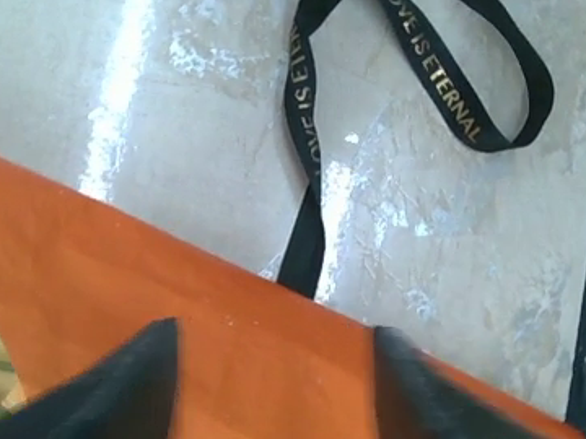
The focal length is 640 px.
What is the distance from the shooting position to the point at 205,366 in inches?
10.75

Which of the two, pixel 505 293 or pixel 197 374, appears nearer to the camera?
pixel 197 374

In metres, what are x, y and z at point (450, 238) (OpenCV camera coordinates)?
(0.098, 0.012, 0.394)

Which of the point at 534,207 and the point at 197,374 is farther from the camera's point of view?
the point at 534,207

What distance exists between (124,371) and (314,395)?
191 millimetres

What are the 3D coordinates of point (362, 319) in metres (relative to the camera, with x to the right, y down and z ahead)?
(0.041, 0.060, 0.376)

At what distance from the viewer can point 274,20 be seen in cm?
37.4

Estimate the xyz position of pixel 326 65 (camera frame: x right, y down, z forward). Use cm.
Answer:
(2.0, -9.2, 38.1)

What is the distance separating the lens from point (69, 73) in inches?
13.56

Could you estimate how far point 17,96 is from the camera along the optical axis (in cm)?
33.7

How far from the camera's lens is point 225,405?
0.275 metres

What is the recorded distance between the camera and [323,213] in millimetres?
374

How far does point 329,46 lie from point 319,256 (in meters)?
0.126

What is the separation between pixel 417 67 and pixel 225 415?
0.239 meters

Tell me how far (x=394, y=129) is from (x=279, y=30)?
91mm

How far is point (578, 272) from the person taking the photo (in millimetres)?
416

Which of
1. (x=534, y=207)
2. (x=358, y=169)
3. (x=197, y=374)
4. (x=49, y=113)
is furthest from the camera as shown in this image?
(x=534, y=207)

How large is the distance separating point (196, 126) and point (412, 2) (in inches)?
5.98

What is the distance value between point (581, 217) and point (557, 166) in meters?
0.038

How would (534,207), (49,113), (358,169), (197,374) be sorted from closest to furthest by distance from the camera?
(197,374) → (49,113) → (358,169) → (534,207)

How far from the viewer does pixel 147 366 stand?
11.4 cm

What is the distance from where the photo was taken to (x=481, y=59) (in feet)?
1.334
